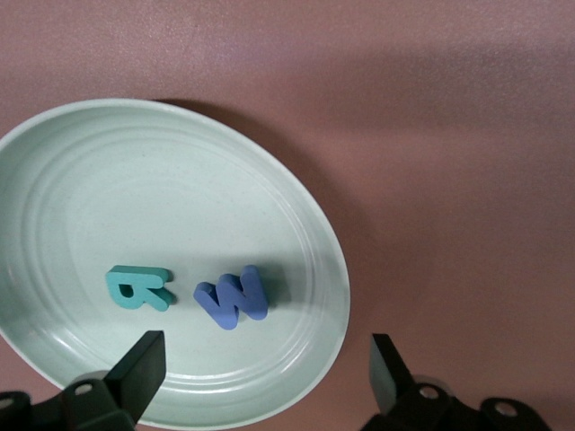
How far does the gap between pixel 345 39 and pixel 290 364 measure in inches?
6.92

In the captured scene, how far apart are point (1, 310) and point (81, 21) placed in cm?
16.1

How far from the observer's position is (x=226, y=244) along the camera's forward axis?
0.190m

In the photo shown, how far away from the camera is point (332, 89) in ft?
0.522

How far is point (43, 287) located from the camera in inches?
8.12

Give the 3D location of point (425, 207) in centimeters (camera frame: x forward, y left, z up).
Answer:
(17.9, -7.0, 0.6)

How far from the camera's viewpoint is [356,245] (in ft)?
0.623

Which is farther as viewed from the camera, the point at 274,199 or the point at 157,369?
the point at 274,199

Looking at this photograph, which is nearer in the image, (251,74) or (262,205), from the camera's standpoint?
(251,74)

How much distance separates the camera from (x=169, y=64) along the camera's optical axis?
0.522 ft

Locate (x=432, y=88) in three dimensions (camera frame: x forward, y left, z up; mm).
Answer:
(156, -64, 59)

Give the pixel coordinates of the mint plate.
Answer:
(90, 180)

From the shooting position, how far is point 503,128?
0.161 metres

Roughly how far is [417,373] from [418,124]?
0.519ft

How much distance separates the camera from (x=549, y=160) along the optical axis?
166mm

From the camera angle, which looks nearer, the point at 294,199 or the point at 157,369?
the point at 157,369

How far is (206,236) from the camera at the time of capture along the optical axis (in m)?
0.189

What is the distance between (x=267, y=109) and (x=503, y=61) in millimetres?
106
